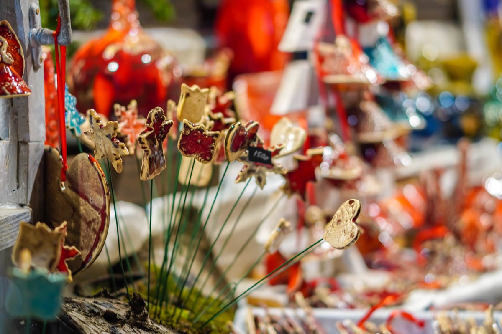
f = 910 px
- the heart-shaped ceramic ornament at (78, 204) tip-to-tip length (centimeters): 9.5
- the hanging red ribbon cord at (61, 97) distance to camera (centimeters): 74.0
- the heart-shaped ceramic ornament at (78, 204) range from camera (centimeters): 73.1
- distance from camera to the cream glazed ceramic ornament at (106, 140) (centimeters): 68.6
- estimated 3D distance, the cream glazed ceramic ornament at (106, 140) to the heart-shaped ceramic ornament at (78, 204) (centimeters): 7.4
